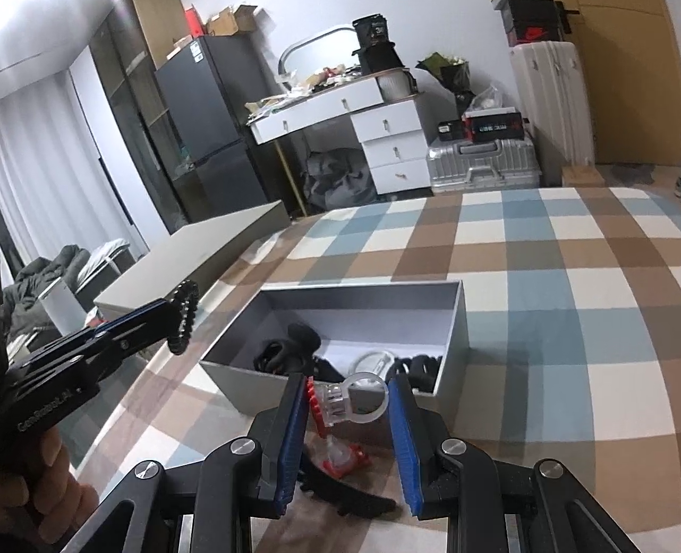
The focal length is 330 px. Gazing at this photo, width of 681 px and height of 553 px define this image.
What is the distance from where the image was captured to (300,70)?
1.813 m

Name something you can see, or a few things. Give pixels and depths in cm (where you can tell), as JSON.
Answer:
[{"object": "clear plastic clip", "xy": [364, 399]}, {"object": "black toothed clip", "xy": [351, 495], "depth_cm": 15.8}]

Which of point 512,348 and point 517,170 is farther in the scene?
point 517,170

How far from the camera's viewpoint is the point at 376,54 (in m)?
1.346

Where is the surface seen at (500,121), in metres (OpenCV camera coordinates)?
(0.623, -0.627, 1.084)

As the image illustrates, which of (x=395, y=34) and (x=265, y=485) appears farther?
(x=395, y=34)

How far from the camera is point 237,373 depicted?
0.211 meters

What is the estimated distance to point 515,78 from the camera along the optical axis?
4.405 feet

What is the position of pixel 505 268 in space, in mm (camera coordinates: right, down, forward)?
(171, -11, 309)

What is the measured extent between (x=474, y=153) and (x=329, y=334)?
1.185m

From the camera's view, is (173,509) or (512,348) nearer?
(173,509)

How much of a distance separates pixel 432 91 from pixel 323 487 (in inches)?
78.19

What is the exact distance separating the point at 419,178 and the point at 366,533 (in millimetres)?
1646

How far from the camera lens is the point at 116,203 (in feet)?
8.795

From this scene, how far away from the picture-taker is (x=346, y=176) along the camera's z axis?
1.955 m

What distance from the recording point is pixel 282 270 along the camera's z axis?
47.9cm

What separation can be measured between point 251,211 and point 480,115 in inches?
39.29

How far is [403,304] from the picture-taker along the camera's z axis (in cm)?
24.2
